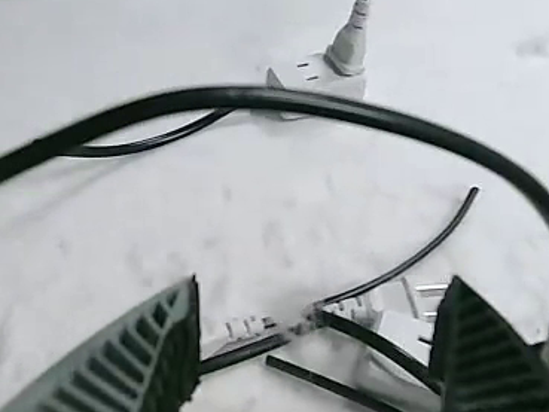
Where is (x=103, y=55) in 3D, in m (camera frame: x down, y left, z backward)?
(-0.094, 0.108, -0.414)

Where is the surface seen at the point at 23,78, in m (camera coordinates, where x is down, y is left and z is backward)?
(-0.077, 0.151, -0.394)

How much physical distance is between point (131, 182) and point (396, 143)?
14.2 cm

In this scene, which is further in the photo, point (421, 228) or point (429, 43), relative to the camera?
point (429, 43)

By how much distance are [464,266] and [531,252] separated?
1.31 inches

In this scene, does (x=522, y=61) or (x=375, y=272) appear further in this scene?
(x=522, y=61)

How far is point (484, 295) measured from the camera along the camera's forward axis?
296 mm

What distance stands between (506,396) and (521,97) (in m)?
0.329

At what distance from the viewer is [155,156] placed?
13.77 inches

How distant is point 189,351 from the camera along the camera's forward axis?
119 millimetres

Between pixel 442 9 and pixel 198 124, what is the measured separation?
0.203m

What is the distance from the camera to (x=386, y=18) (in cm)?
45.1

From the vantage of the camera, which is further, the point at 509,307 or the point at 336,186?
the point at 336,186

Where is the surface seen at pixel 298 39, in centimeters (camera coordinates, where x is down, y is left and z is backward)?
(-10.8, -1.5, -43.1)

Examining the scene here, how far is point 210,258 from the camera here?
0.304 metres

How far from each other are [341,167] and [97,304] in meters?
0.141

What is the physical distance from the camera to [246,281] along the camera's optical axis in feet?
0.971

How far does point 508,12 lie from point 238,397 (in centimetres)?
33.5

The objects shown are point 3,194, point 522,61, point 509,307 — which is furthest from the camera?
point 522,61

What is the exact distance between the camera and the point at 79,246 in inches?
12.07

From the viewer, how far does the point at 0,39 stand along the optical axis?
42.3 centimetres

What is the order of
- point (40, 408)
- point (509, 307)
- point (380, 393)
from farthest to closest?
point (509, 307) > point (380, 393) > point (40, 408)

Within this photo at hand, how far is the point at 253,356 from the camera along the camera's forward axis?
0.270 metres
